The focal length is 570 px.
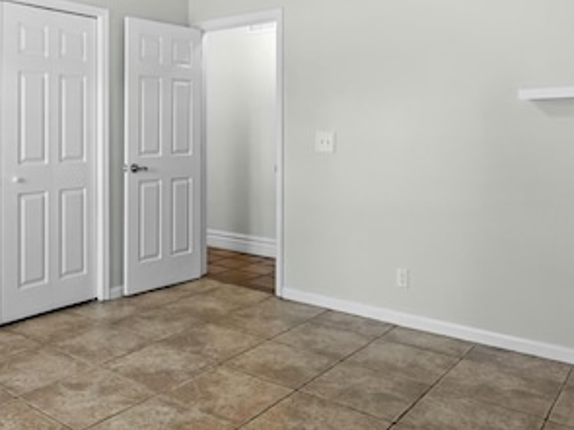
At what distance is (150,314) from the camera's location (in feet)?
12.7

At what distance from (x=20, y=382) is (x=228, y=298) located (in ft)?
6.05

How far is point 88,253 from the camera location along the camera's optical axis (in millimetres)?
3990

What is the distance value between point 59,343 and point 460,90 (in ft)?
9.24

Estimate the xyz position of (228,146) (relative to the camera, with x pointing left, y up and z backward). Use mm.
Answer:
(657, 742, -6095)

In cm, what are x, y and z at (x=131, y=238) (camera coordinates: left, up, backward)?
(118, -18, -418)

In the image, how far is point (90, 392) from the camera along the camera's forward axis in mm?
2724

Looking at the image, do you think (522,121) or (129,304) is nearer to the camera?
(522,121)

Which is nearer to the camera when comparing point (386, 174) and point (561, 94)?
point (561, 94)

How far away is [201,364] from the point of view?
313cm

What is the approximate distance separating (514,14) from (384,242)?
1.58m

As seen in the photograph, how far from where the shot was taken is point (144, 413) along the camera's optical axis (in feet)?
8.45

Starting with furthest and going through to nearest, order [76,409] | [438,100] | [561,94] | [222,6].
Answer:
[222,6] > [438,100] > [561,94] > [76,409]

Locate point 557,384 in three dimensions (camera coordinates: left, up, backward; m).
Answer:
(-1.27, -0.80, -3.22)

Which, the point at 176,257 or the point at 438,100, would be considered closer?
the point at 438,100

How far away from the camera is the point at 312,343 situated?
3.57 m

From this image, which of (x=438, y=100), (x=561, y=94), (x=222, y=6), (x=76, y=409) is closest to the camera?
(x=76, y=409)

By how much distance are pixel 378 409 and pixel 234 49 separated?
4.18 m

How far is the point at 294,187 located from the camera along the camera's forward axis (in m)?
4.30

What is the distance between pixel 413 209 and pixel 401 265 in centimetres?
38

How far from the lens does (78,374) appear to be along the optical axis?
2.90 meters

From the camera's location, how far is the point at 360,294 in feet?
13.6

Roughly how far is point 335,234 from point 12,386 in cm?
233
